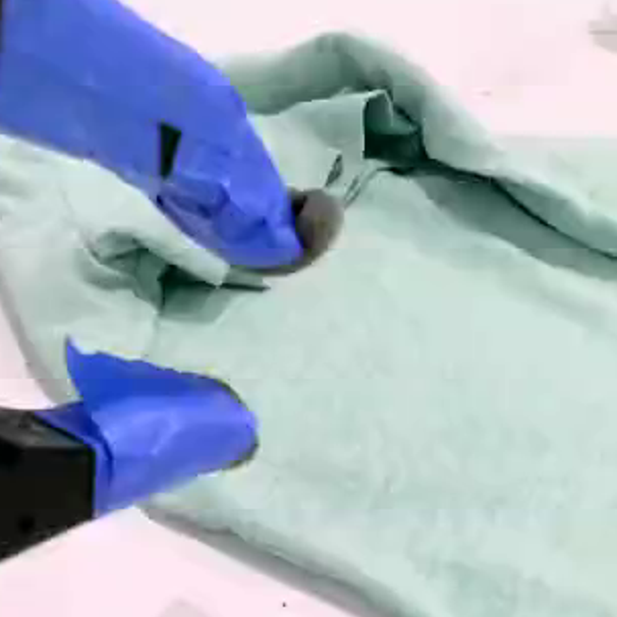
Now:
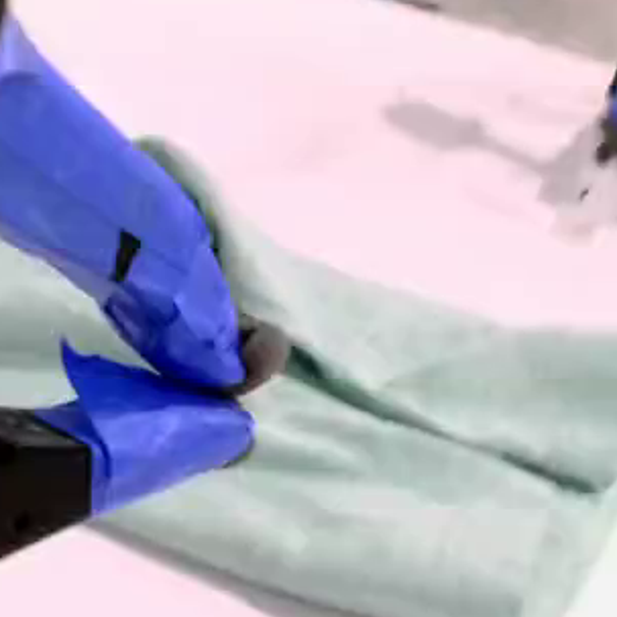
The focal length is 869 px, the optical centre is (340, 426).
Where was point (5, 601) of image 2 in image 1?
[193, 566]
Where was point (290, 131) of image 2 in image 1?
[485, 59]
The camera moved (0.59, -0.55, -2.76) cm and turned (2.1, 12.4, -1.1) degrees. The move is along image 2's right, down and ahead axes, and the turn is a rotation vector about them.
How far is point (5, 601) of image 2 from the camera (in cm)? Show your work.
Same point in image 1: (193, 566)
Lens distortion: too large to triangulate
Estimated depth ~ 18.1 cm
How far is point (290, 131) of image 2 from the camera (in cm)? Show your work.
Same point in image 1: (485, 59)
Lens distortion: too large to triangulate
Estimated depth ~ 46.2 cm
